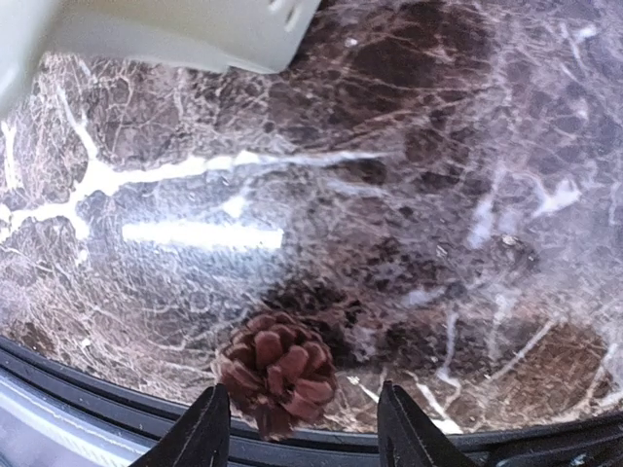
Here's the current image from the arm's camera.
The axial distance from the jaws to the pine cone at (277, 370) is 0.6 centimetres.
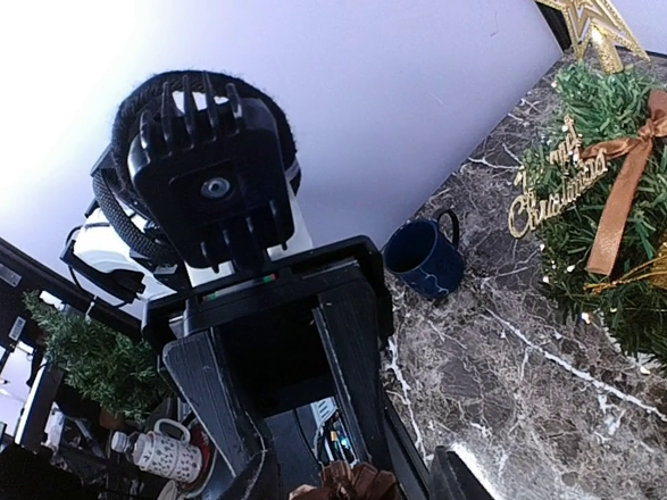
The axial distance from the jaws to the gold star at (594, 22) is 12.2 centimetres.
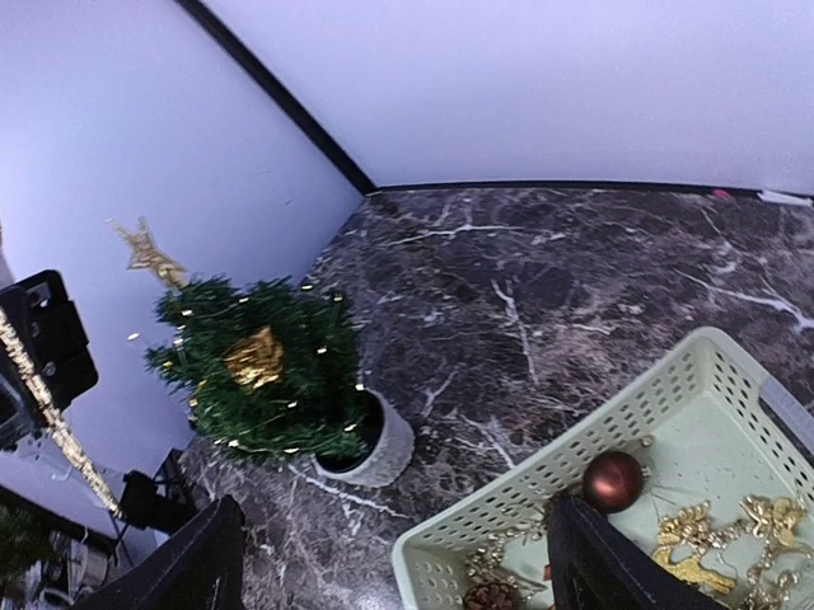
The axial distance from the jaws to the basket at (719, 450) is 12.8 centimetres.
